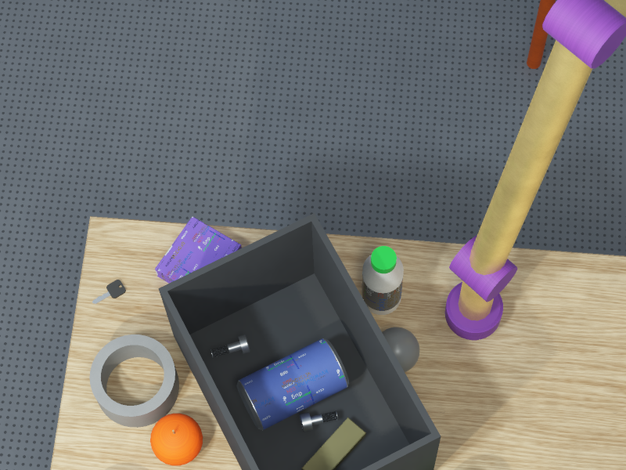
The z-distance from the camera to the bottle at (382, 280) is 5.9 ft.
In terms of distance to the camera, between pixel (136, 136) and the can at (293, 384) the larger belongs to pixel (136, 136).
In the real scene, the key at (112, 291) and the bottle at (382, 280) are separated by 1.2 ft, point to point.
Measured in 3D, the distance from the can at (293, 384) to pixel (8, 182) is 4.4 ft.
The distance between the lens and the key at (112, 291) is 6.3 ft.
